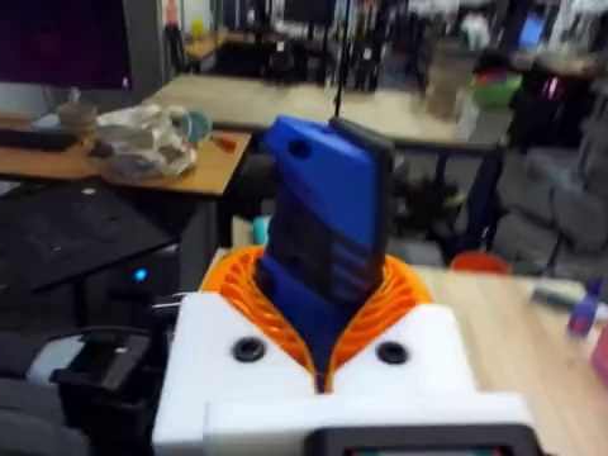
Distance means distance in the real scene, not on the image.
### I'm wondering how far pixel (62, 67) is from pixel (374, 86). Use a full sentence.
From pixel (374, 86) to pixel (62, 67) it is 1.60 m.

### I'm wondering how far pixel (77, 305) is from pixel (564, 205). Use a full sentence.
From pixel (564, 205) to pixel (77, 305) it is 1.72 m.

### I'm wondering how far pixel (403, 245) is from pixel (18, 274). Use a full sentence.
From pixel (18, 274) to pixel (403, 245) it is 0.84 m.

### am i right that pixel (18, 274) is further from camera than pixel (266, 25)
no

